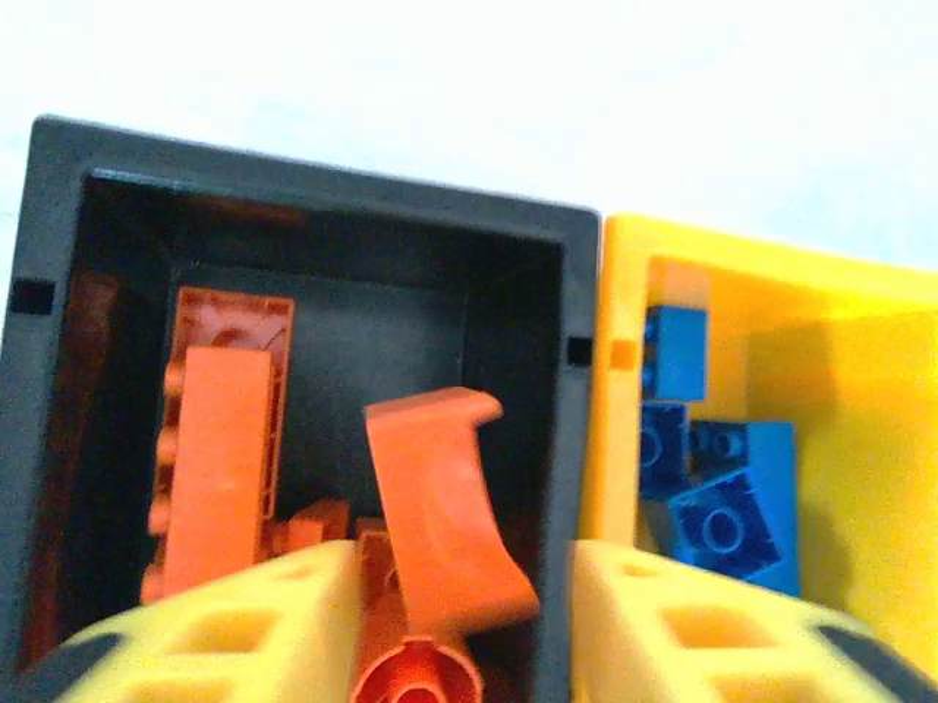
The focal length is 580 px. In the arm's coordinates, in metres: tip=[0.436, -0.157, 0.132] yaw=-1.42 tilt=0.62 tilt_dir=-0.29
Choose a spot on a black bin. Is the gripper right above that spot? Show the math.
Black bin: at (293, 192)
Spot straight below the gripper: (370, 489)
Offset right in the picture ≈ -0.028 m
Offset up in the picture ≈ 0.071 m
Picture right, in the arm's axes = (cos(yaw), sin(yaw)) = (cos(-1.42), sin(-1.42)) = (0.150, -0.989)
Picture up, in the arm's axes = (-sin(yaw), cos(yaw)) = (0.989, 0.150)
Move = offset right × picture right + offset up × picture up = -0.028 × (0.150, -0.989) + 0.071 × (0.989, 0.150) = (0.066, 0.038) m
Goal = tip + move = (0.436, -0.157) + (0.066, 0.038) = (0.502, -0.119) m
Length of the move = √(0.066² + 0.038²) = 0.076 m
Lined up (within 0.02 m)? 0.076 ≥ 0.02, so no
